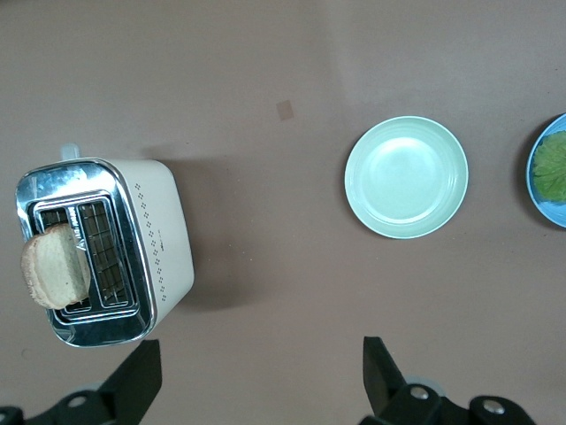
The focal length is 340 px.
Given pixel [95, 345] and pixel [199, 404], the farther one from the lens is pixel [199, 404].
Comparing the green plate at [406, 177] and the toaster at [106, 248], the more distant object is the green plate.
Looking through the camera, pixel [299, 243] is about 61 cm away.
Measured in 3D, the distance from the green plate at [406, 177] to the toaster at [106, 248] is 47 cm.
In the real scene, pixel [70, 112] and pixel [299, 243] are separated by 46 cm, point to point.
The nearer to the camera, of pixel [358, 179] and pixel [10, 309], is pixel [358, 179].
